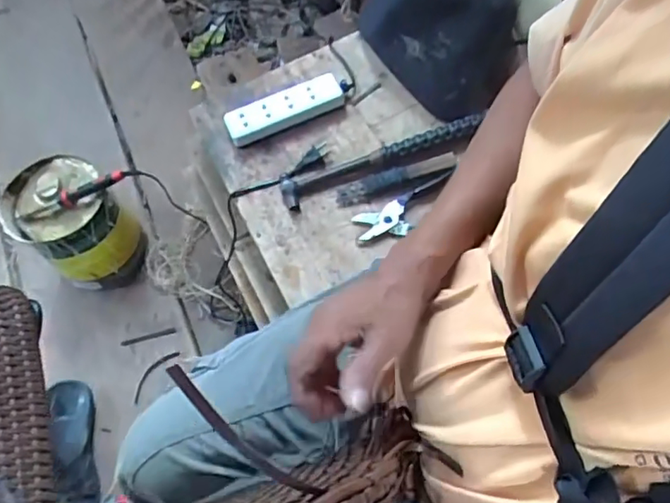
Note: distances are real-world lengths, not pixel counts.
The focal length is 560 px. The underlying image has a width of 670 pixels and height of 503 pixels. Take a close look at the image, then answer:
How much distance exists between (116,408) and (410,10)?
77.5cm

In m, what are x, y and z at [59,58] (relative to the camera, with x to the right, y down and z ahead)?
(-0.634, -0.446, 1.308)

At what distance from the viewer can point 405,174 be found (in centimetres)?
74.2

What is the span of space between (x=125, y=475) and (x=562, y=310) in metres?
0.442

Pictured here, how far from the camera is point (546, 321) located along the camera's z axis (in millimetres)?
300

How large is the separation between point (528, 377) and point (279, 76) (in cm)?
65.1

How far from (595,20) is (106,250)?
2.863 ft

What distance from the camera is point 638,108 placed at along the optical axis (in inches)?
10.08

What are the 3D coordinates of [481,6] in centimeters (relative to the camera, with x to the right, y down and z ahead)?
(18.9, -31.6, 70.9)

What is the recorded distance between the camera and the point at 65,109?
1297mm

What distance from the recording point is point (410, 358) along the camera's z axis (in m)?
0.423

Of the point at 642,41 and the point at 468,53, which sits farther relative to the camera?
the point at 468,53

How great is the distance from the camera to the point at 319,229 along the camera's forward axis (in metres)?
0.736

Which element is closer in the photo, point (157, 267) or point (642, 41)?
point (642, 41)

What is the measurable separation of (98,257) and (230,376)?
557mm

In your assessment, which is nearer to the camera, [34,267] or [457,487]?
[457,487]

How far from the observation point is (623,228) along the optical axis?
0.248 m

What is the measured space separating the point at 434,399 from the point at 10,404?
51.5cm

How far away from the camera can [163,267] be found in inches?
41.87

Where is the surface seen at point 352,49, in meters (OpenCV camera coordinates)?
(0.027, -0.312, 0.857)

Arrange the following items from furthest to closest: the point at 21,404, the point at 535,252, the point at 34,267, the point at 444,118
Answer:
the point at 34,267
the point at 444,118
the point at 21,404
the point at 535,252

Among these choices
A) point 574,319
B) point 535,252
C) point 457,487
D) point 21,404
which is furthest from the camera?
point 21,404

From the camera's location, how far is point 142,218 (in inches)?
45.04
